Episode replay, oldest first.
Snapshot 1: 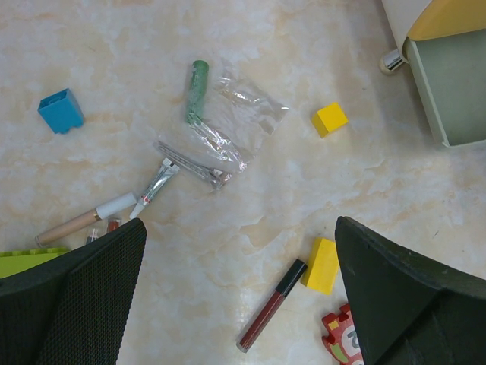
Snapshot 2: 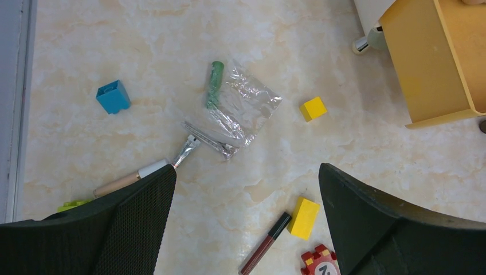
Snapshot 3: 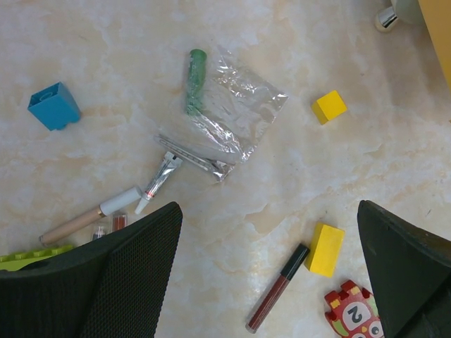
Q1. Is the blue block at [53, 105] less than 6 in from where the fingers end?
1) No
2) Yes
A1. 1

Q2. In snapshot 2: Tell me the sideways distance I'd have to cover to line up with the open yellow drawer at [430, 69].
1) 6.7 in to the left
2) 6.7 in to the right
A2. 2

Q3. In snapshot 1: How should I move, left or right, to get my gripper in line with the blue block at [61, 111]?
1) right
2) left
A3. 2

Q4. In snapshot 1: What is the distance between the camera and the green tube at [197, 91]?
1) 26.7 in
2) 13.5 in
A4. 2

